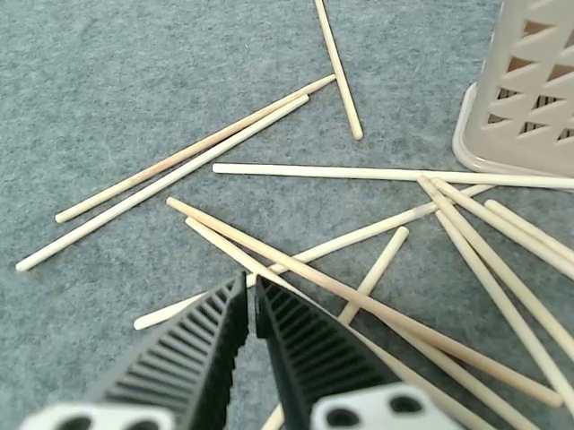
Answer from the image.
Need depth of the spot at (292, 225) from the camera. roughly 197 millimeters
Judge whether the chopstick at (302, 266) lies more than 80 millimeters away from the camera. yes
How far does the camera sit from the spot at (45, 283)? roughly 200 millimeters
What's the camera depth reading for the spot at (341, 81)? roughly 235 millimeters
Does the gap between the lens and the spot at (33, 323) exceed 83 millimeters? yes
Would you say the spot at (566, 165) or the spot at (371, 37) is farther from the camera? the spot at (371, 37)
